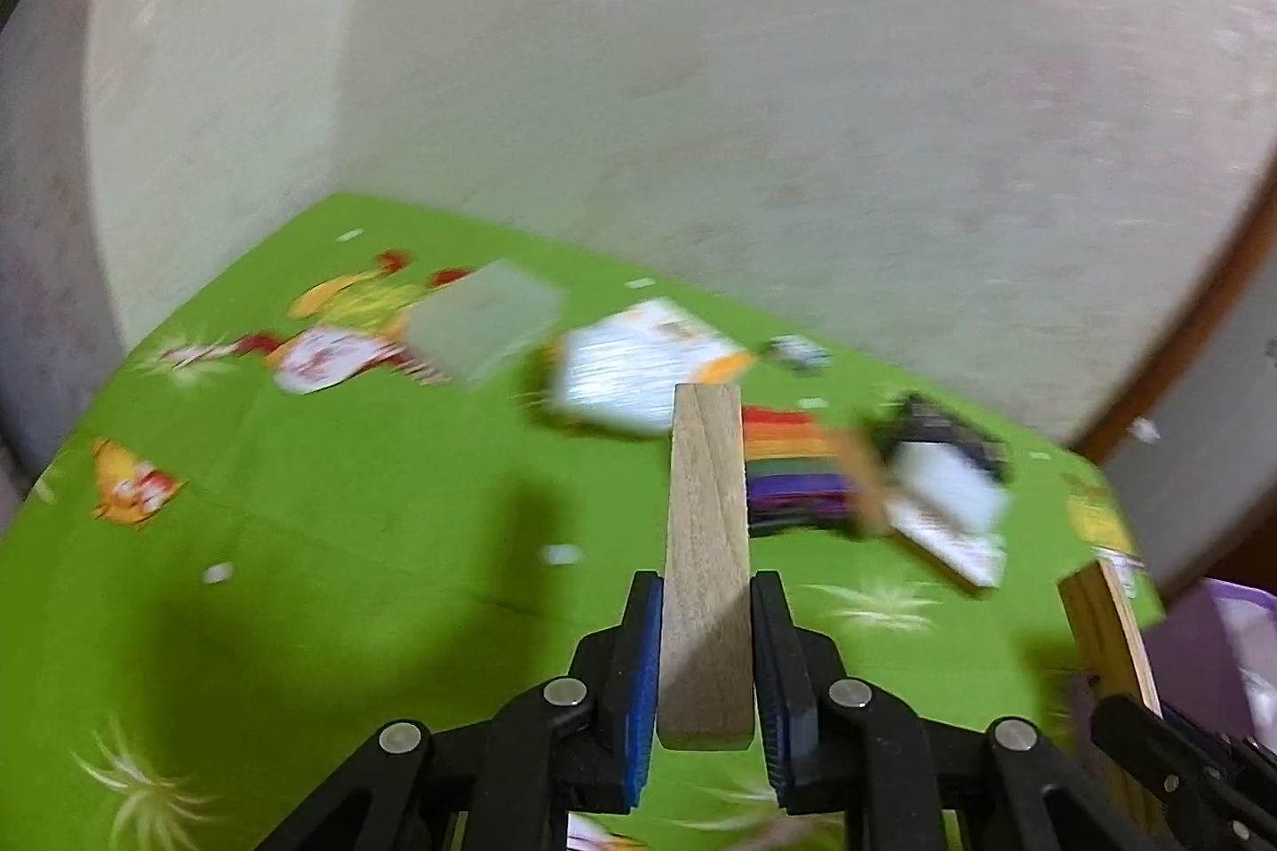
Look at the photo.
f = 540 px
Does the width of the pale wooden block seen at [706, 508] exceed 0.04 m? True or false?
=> false
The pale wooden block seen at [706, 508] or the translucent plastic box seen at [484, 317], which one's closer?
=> It's the pale wooden block.
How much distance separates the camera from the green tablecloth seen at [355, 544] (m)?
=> Roughly 0.180 m.
